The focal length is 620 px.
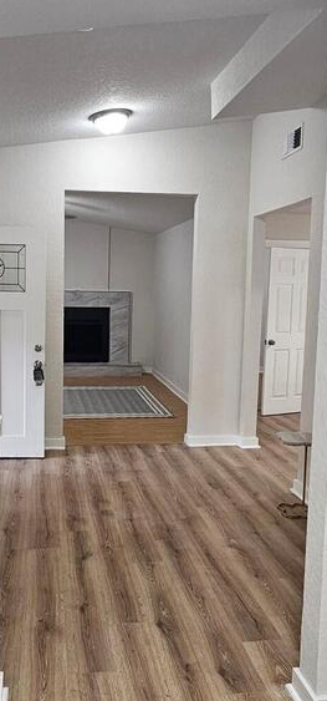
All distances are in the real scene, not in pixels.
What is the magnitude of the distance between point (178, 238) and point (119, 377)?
221 centimetres

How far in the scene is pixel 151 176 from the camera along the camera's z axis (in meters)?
5.09

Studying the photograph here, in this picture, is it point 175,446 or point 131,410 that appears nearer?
point 175,446

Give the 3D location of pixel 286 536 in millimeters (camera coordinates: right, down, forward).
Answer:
(688, 1044, 3579)

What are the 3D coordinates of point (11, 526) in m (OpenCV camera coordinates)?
(-0.86, 0.99, 3.48)

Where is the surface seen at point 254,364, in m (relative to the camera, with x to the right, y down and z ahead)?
(0.77, 0.12, 5.38)

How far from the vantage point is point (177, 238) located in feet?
25.5

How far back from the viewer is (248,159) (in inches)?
207

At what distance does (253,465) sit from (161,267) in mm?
4416

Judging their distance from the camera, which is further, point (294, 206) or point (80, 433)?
point (80, 433)

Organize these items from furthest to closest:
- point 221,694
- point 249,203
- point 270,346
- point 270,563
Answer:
point 270,346 → point 249,203 → point 270,563 → point 221,694

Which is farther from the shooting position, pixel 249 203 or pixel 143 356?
pixel 143 356

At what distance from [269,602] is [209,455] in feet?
7.77

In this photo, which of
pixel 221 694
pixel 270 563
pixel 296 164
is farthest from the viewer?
pixel 296 164

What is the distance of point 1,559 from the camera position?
308cm

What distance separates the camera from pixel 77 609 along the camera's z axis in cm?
266

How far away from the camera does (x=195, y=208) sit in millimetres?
5254

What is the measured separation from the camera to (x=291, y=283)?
676 centimetres

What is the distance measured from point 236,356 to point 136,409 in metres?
1.67

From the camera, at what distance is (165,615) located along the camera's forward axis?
105 inches

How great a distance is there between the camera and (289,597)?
2874mm

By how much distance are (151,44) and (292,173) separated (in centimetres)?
184

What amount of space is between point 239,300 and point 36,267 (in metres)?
1.81
